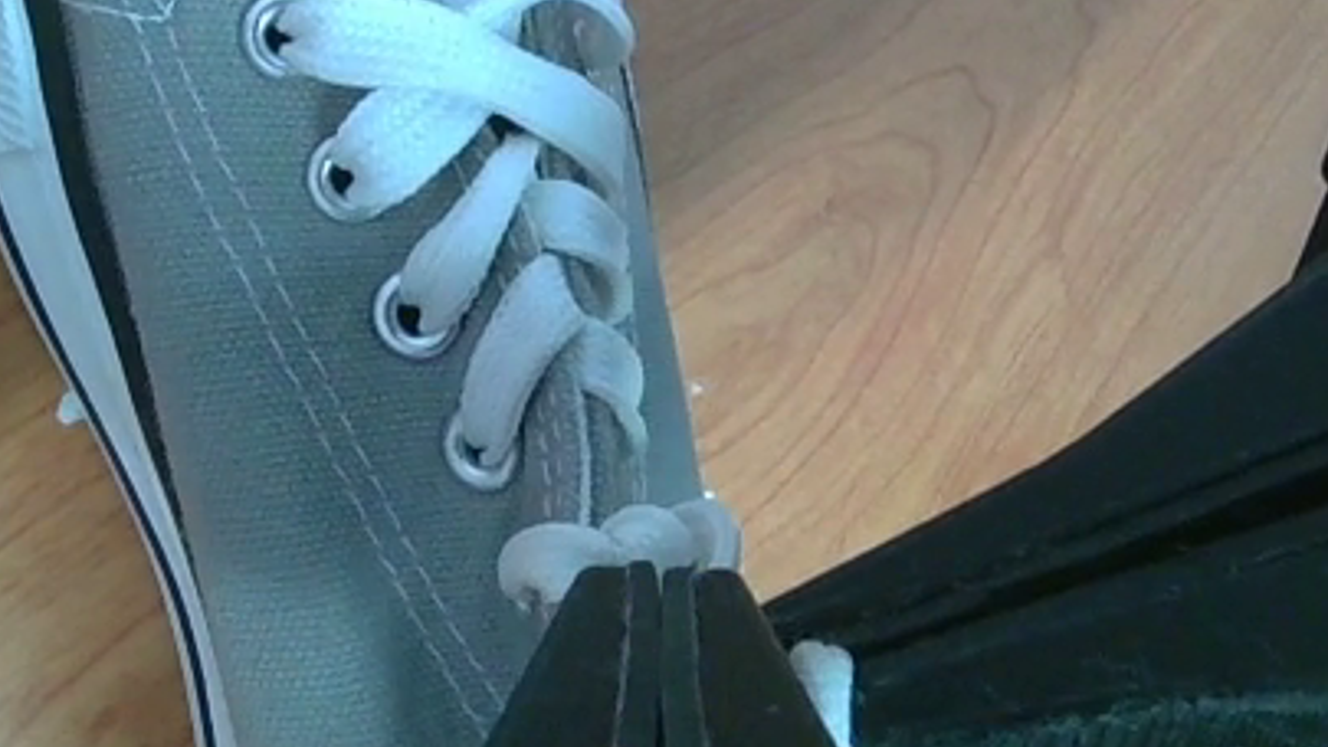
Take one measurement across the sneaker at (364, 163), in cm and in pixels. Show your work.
Real span ≈ 7.3 cm
Edges: (19, 272), (626, 81)
Span in pixels = √((626 - 19)² + (272 - 81)²) = 636 px
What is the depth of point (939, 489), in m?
0.27
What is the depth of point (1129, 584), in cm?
9.7
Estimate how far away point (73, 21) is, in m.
0.13
